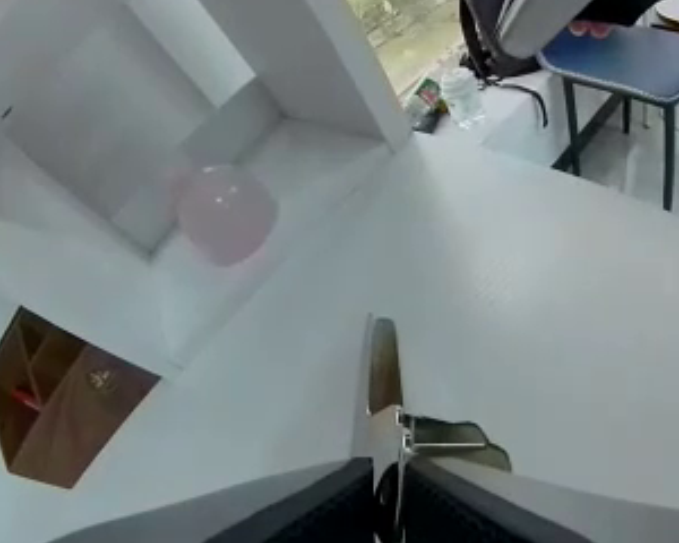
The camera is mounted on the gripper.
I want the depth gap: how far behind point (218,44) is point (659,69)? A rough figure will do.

17 cm

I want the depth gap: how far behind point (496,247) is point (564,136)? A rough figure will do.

80 cm

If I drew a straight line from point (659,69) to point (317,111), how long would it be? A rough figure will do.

93 cm

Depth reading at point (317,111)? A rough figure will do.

34 cm

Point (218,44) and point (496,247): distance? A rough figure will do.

46 cm

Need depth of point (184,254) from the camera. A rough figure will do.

36 cm

